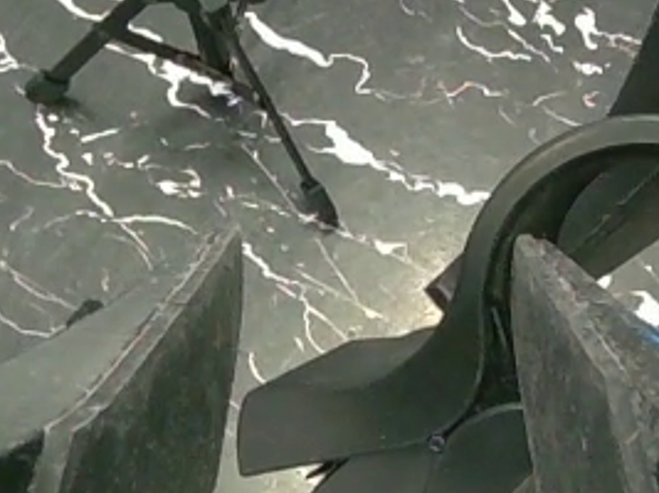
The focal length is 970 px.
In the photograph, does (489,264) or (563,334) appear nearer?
(563,334)

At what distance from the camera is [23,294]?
0.440 metres

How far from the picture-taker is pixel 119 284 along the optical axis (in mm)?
438

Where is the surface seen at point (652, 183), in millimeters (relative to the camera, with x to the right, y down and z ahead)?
(58, -11, 169)

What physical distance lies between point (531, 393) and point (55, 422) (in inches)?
2.76

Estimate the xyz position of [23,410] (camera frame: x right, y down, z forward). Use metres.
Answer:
(-0.025, 0.013, 0.084)

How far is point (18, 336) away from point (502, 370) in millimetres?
322

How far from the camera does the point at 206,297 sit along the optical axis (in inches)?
4.88

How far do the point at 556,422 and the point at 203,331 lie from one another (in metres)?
0.044

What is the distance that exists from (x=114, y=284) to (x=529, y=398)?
32.9cm

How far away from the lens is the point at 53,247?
0.446 meters

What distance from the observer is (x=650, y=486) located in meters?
0.076

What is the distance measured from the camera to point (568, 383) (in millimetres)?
105

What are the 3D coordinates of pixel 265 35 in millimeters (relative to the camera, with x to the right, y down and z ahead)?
(-32, -106, 480)

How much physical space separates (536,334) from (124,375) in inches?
2.22

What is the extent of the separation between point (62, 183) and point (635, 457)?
1.340 ft

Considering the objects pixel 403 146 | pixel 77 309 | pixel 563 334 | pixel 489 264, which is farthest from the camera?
pixel 403 146

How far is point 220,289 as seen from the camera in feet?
0.441

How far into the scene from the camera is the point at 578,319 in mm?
107

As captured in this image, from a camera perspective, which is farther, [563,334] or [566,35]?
[566,35]

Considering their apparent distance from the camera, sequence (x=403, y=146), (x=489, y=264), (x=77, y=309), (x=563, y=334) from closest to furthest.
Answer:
(x=563, y=334)
(x=489, y=264)
(x=77, y=309)
(x=403, y=146)

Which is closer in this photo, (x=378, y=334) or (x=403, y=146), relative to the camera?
(x=378, y=334)

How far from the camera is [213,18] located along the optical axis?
38.5 cm
